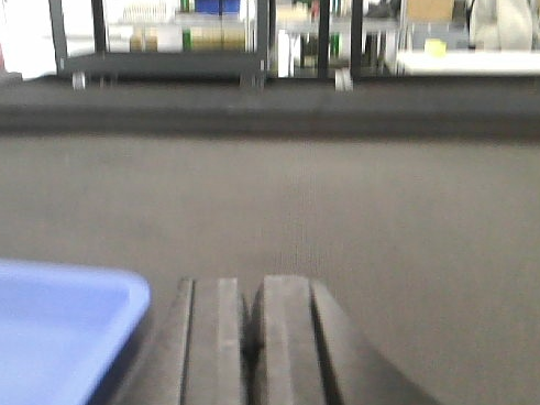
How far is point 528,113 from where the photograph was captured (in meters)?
0.884

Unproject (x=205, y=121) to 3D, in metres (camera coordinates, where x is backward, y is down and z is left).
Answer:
(-0.951, -0.143, 0.115)

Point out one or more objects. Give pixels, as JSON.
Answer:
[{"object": "black rack", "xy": [158, 8]}]

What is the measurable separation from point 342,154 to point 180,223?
34.2 centimetres

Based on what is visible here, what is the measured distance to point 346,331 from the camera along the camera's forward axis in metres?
0.094

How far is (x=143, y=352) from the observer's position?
0.401 meters

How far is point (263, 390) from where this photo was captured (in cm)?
8.3

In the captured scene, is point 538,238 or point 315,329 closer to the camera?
point 315,329

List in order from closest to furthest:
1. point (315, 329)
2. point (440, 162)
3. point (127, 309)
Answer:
point (315, 329) → point (127, 309) → point (440, 162)

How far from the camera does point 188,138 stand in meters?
0.967

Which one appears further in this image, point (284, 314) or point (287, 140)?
point (287, 140)

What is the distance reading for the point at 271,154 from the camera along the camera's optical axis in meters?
0.866

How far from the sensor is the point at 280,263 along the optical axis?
1.723 ft

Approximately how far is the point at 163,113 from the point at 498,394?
2.402ft

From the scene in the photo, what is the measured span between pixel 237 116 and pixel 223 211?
1.089 feet

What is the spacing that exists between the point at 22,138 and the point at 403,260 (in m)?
0.758

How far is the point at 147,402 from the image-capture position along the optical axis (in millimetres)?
77

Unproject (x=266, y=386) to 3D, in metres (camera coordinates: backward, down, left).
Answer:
(-0.083, 0.027, 0.001)
